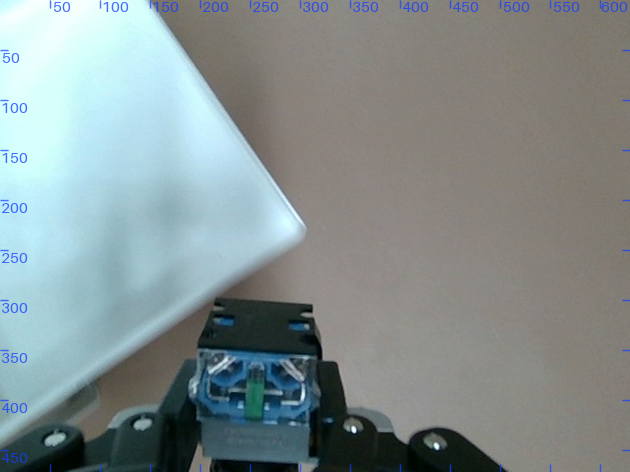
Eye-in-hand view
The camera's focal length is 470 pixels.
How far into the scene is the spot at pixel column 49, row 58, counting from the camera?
31.9cm
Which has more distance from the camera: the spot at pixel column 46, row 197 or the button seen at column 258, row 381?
the spot at pixel column 46, row 197
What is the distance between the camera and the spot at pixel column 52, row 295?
30.2cm
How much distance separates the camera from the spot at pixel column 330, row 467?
9.8cm
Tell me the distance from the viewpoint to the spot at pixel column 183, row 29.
40.3cm
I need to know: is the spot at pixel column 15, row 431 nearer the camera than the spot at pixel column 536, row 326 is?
yes
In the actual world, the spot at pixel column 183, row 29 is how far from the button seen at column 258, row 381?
36.6cm
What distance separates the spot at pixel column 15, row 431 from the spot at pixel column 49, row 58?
24.7cm
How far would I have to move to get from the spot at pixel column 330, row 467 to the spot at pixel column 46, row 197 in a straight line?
29.2cm
